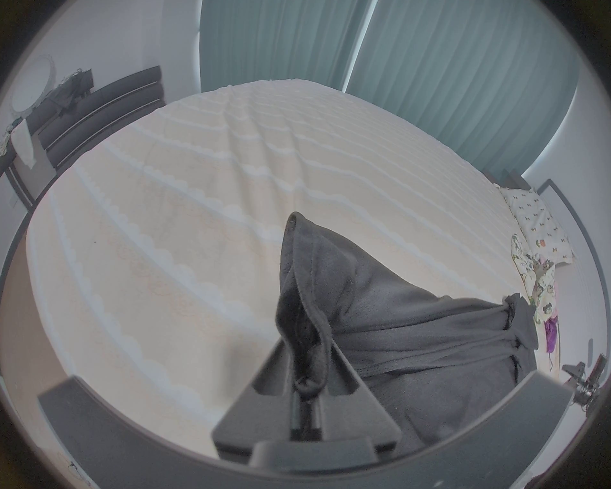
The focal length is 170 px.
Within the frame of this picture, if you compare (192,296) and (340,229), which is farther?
(340,229)

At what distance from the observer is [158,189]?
0.523 ft

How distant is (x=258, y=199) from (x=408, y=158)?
416 millimetres

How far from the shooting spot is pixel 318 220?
18.1 centimetres

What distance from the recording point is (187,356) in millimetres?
91

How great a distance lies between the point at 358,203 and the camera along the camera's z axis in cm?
21.3

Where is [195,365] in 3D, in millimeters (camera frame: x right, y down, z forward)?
(-79, 87, 89)

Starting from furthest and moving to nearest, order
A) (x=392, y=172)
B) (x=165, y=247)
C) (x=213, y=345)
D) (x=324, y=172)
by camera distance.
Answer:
1. (x=392, y=172)
2. (x=324, y=172)
3. (x=165, y=247)
4. (x=213, y=345)

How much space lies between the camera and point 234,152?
0.215 m

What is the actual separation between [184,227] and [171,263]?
0.039 m

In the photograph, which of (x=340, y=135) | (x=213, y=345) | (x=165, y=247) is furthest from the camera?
(x=340, y=135)

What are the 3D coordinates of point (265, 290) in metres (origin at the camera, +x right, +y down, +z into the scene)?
(-0.033, 0.037, 0.132)

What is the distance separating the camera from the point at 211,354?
97 mm

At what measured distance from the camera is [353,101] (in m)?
0.684

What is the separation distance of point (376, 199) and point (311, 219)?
0.378 ft

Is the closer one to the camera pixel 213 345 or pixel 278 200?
pixel 213 345

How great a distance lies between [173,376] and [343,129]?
51.2 centimetres

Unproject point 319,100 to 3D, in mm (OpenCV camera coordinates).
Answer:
(52, -536, 501)

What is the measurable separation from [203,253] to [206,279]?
0.026 meters

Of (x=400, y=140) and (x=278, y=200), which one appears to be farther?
(x=400, y=140)

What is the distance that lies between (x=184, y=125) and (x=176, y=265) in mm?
324

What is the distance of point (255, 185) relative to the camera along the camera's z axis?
189 millimetres

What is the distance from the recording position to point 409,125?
729 millimetres
